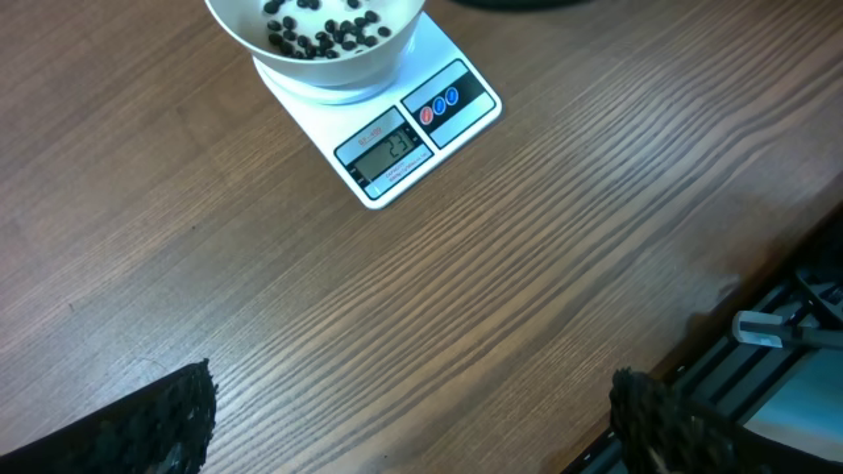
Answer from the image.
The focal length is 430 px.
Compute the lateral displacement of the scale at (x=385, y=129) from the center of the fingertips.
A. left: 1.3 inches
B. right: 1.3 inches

A.

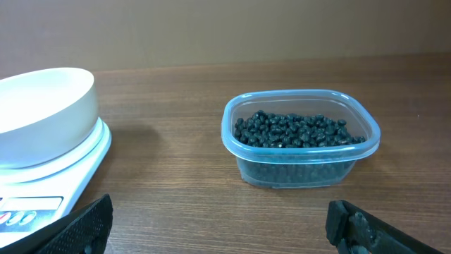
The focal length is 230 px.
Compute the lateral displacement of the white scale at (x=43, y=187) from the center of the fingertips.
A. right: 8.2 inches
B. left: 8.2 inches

B.

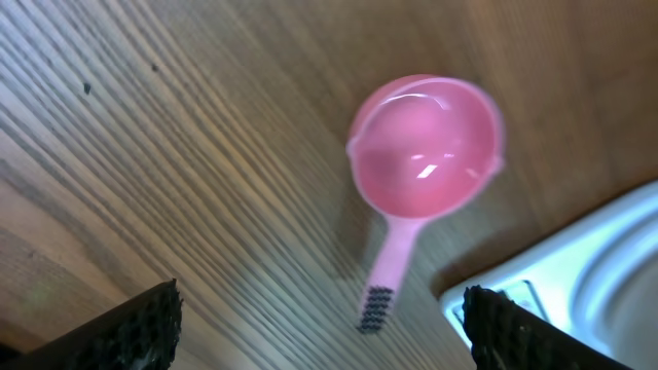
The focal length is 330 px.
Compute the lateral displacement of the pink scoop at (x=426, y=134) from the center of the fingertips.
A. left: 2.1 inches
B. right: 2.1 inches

B.

